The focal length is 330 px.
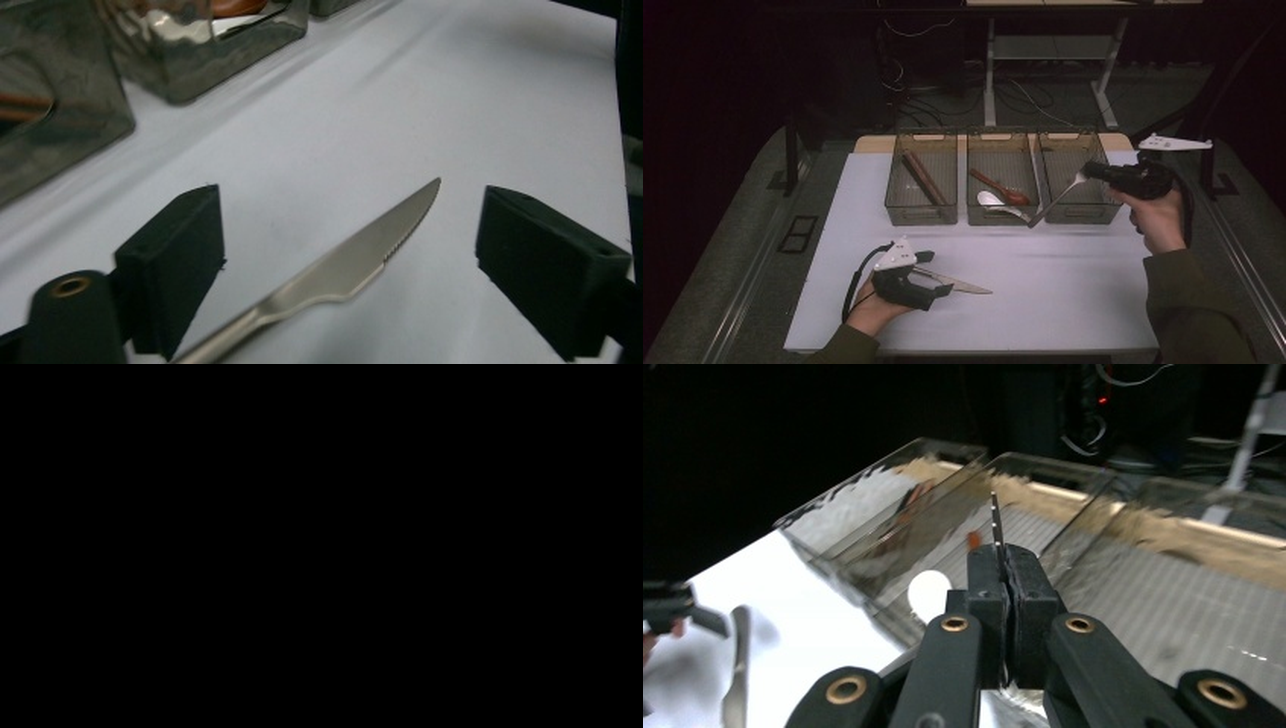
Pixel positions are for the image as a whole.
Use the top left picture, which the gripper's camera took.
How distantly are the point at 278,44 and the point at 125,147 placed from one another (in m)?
0.14

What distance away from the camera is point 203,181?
0.17 m

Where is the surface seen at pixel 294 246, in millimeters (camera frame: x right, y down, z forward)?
(-12, 30, 153)

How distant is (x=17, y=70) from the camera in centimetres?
12.7

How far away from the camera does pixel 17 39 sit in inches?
4.85

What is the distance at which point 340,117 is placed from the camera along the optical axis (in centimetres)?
22.2

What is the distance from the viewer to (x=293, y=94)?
0.23 metres

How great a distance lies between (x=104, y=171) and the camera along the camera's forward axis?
0.551 ft

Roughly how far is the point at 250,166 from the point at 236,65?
89mm

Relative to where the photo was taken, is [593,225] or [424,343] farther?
[593,225]

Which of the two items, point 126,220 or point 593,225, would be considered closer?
point 126,220

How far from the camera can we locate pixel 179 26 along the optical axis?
0.586 feet

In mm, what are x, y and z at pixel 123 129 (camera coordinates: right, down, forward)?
(-110, -29, 182)

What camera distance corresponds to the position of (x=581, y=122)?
25.4 centimetres

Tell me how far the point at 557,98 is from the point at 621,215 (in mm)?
124

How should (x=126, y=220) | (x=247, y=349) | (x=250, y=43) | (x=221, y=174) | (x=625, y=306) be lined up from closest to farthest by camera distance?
(x=625, y=306), (x=247, y=349), (x=126, y=220), (x=221, y=174), (x=250, y=43)

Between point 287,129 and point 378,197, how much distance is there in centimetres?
7.2
